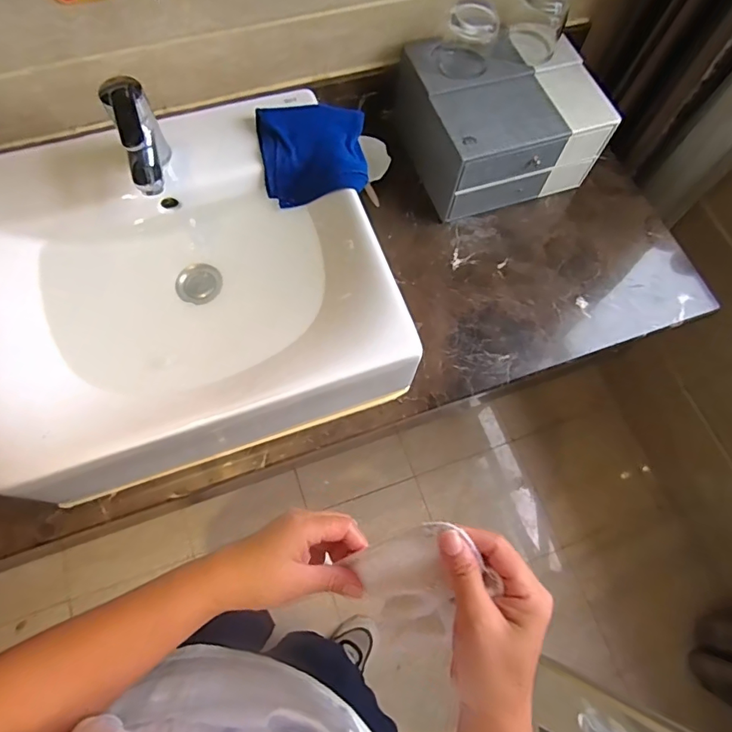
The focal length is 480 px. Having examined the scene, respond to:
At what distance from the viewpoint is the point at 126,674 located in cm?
31.3

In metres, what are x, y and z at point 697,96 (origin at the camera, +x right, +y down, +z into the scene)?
(0.536, -0.437, 0.770)

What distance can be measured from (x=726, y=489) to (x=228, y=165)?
4.447ft

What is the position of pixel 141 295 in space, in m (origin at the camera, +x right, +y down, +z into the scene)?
(-0.282, -0.088, 0.599)

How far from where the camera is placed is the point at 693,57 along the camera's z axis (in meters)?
0.753

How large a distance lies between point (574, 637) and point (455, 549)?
3.796ft

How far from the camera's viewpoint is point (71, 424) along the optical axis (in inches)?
19.38

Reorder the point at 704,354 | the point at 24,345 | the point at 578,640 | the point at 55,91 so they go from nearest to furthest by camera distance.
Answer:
the point at 24,345, the point at 55,91, the point at 704,354, the point at 578,640

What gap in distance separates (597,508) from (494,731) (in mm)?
1140

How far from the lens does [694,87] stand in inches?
30.00

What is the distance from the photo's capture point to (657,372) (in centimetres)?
118.4

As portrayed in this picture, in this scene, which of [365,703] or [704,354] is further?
[704,354]

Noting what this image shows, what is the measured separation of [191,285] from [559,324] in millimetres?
526

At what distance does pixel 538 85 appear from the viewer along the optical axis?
70.0 centimetres

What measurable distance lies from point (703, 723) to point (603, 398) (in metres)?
0.793

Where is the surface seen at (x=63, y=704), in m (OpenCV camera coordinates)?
(-0.189, 0.211, 0.297)

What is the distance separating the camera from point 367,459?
1.254 m

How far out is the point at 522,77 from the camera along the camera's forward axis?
27.67 inches

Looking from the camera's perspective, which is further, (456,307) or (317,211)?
(456,307)

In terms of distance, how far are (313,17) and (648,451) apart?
130.7 cm

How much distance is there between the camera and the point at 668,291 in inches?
28.99

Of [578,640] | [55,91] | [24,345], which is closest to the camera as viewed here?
[24,345]

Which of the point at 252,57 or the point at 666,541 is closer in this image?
the point at 252,57
